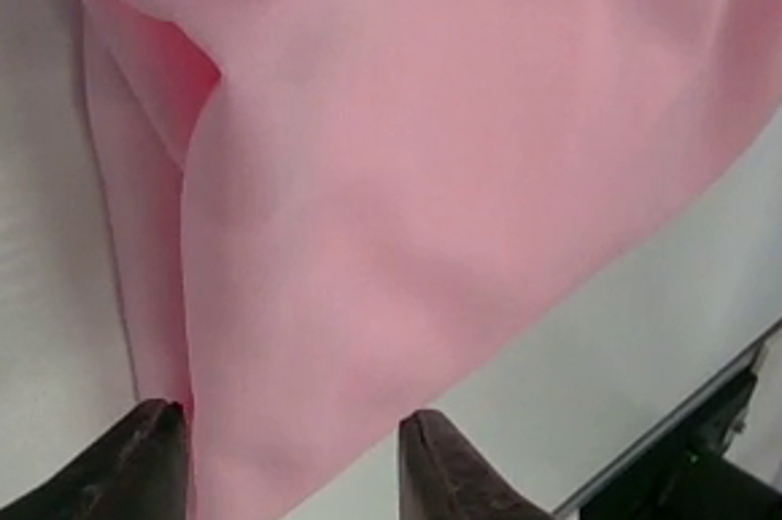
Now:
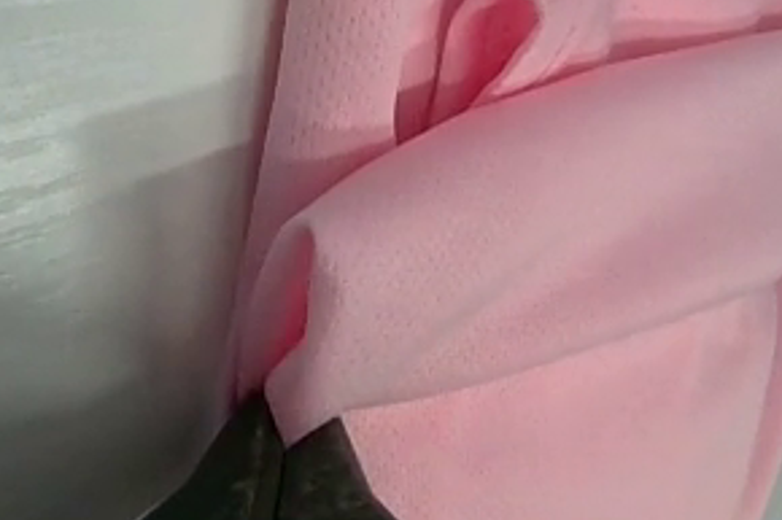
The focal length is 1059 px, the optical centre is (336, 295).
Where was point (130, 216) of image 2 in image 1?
moved
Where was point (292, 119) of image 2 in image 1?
moved
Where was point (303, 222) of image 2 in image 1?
moved
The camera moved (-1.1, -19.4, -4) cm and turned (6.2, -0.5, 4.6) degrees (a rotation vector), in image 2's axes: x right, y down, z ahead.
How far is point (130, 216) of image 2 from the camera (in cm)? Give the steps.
In image 1: it moved, so can't triangulate
Depth by eye ≈ 11.2 cm
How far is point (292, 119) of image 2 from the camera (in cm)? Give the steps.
In image 1: it moved, so can't triangulate
Depth by eye ≈ 13.0 cm
